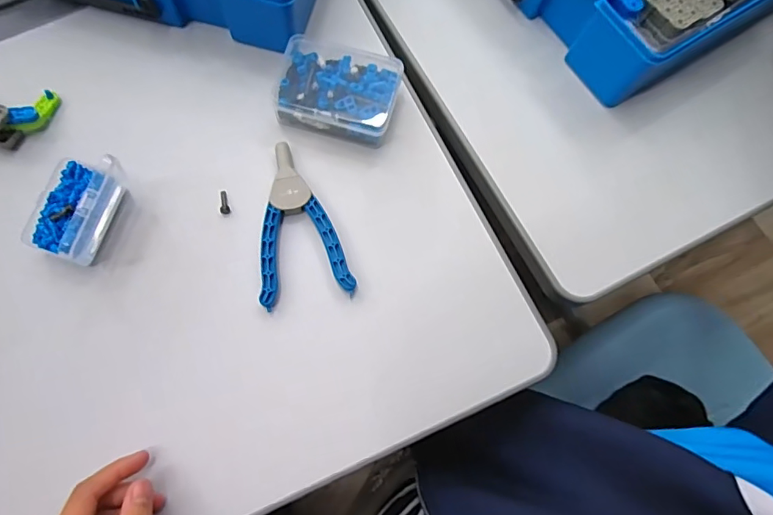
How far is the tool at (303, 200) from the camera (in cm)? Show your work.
Edges: (282, 142), (267, 311)
Physical span across the view: about 13.3 cm
Apparent span = sqrt((282 - 267)^2 + (311 - 142)^2) = 170 px
Focal length: about 490 px
Depth = focal length * physical span / apparent span = 490 * 13.3 / 170 = 38.3 cm
